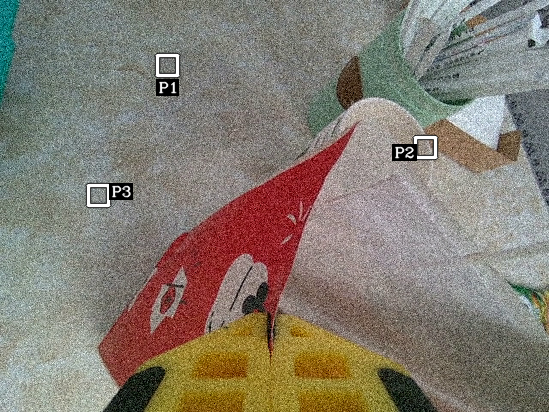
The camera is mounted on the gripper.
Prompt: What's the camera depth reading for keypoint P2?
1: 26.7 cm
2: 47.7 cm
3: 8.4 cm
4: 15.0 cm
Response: 1

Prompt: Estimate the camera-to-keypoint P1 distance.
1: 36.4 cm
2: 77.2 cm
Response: 1

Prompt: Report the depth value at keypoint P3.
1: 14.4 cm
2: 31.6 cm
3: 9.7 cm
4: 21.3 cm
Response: 2

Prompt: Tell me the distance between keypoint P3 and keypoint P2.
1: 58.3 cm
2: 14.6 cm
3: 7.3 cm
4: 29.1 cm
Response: 4

